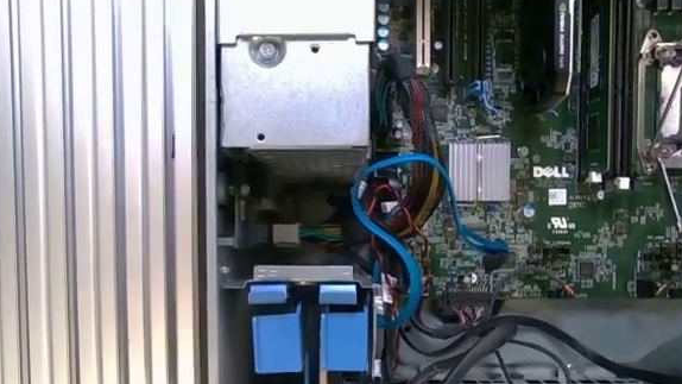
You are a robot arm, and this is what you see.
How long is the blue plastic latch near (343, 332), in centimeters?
3.9 centimetres
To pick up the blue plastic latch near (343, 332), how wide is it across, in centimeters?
2.1 centimetres
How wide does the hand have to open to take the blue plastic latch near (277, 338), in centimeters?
2.1 centimetres
